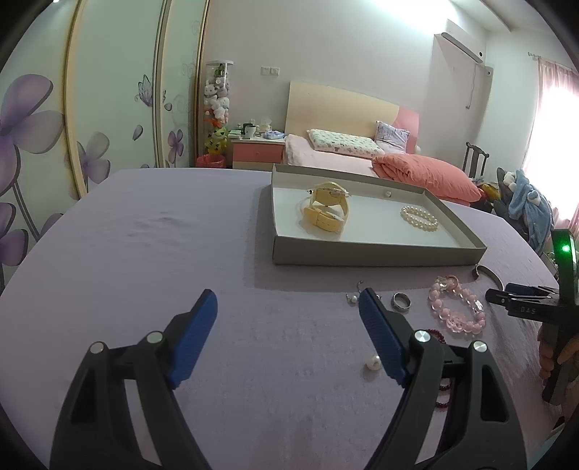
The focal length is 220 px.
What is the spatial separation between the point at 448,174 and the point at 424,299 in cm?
138.0

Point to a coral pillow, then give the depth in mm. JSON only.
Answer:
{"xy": [426, 175], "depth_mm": 1115}

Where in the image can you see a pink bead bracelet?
[458, 307]

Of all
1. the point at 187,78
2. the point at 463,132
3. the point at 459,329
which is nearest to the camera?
the point at 459,329

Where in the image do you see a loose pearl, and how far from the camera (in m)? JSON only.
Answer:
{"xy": [372, 363], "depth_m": 0.143}

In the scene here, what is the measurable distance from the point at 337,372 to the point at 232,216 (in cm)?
22.2

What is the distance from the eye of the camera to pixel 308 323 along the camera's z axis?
0.173 meters

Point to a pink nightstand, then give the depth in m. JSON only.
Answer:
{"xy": [257, 152], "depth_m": 1.861}

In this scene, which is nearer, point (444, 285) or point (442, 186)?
point (444, 285)

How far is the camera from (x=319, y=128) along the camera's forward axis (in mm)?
2024

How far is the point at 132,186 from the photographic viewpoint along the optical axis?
330 millimetres

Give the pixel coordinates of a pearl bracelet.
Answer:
(419, 217)

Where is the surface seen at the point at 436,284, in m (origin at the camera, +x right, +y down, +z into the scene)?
(0.171, 0.056, 0.212)

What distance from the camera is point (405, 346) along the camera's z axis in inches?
2.61

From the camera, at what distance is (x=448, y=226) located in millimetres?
339

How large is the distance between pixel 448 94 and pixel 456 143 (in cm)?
70.5

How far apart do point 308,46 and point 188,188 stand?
2.171 metres

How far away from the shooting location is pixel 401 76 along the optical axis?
1.733m

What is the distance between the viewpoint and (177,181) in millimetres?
357

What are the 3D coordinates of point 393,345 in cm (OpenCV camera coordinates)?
(4.0, 4.2, 7.1)

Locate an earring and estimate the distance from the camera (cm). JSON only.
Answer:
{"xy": [353, 296], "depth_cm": 19.8}

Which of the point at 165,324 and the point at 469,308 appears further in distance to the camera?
the point at 469,308

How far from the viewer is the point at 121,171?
385mm
